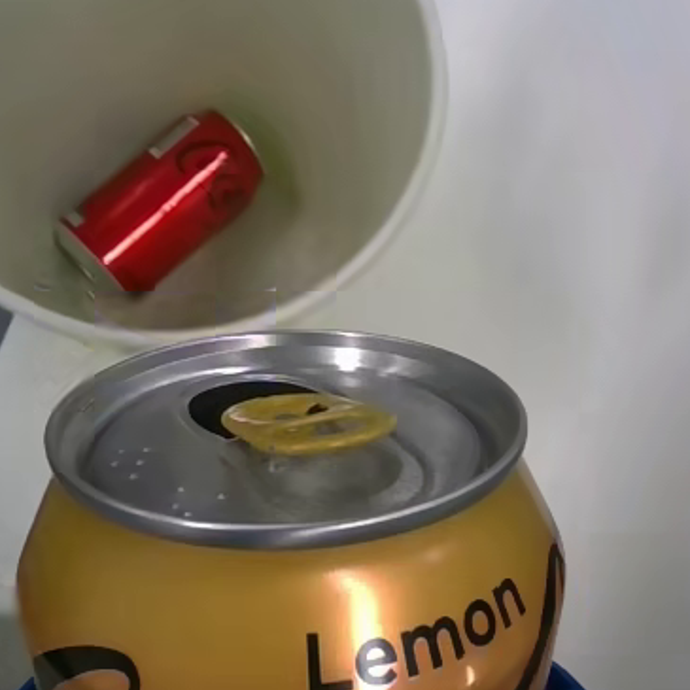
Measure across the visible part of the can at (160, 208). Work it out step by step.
Real size ≈ 12.3 cm
Endpoints: (85, 271), (246, 136)
Apparent size = √((246 − 85)² + (271 − 136)²) = 210 px
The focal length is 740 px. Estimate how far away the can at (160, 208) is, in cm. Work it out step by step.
Depth = focal length × real size / apparent size = 740 × 12.3 / 210 = 43.3 cm
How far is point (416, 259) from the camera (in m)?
0.52
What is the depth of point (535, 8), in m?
0.55
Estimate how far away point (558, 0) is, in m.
0.55
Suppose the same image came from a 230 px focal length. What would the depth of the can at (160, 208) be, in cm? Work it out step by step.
Depth = focal length × real size / apparent size = 230 × 12.3 / 210 = 13.5 cm
